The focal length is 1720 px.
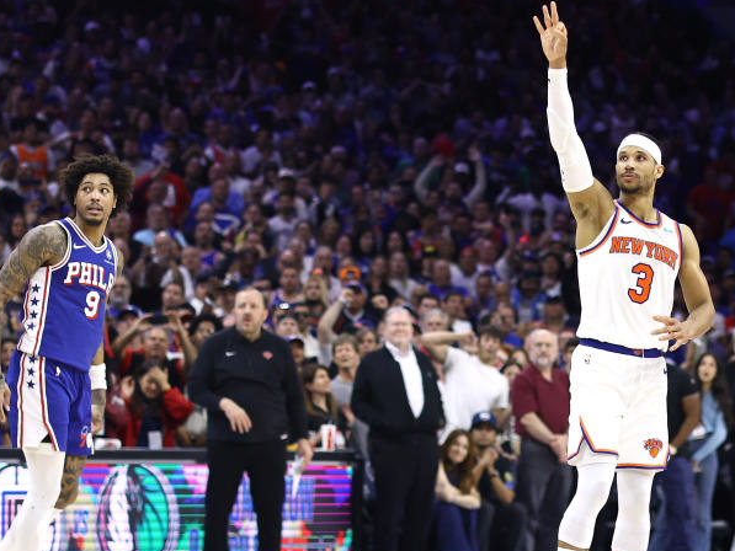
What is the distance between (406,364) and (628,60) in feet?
48.0

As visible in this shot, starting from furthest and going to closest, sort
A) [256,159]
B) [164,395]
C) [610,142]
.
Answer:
[610,142] → [256,159] → [164,395]

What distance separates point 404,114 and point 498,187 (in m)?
1.99

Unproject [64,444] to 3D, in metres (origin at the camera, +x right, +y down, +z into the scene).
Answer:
(-1.62, 0.91, 9.23)

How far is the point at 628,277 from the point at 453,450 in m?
7.62

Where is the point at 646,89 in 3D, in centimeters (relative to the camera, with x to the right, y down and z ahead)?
(453, -303, 2782)

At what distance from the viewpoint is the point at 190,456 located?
14243mm

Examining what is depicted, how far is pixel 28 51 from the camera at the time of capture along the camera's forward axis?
21.5 metres

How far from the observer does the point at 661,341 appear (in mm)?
8407

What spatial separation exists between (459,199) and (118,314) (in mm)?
7193

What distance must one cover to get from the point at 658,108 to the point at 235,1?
6862 millimetres

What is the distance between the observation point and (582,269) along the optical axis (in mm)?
8536

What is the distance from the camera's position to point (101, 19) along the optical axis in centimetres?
2332

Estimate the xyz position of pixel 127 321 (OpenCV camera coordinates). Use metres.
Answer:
(-2.10, 0.40, 15.11)

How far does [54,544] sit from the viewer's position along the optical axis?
1324 cm

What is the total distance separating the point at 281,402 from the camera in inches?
527

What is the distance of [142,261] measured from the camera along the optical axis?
1683 centimetres

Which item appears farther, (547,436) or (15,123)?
(15,123)

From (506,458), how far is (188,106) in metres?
7.72

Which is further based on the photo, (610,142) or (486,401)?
(610,142)

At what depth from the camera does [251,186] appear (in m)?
19.6

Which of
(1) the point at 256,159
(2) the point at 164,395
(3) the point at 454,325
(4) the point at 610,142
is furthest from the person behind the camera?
(4) the point at 610,142

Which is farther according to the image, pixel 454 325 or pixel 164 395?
pixel 454 325
